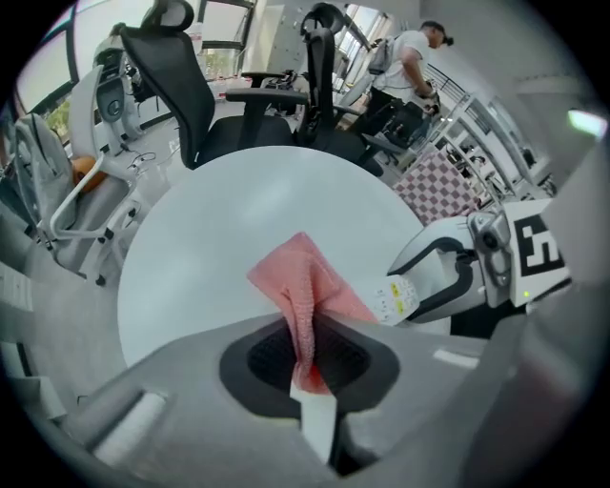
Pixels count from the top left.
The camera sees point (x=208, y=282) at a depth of twelve centimetres.
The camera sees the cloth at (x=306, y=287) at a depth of ten centimetres.
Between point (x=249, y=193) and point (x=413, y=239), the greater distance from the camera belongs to point (x=249, y=193).
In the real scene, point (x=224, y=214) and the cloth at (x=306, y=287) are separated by thirteen centimetres, point to point.
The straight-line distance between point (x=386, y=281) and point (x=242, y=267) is fifteen centimetres.
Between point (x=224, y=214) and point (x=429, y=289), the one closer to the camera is point (x=224, y=214).
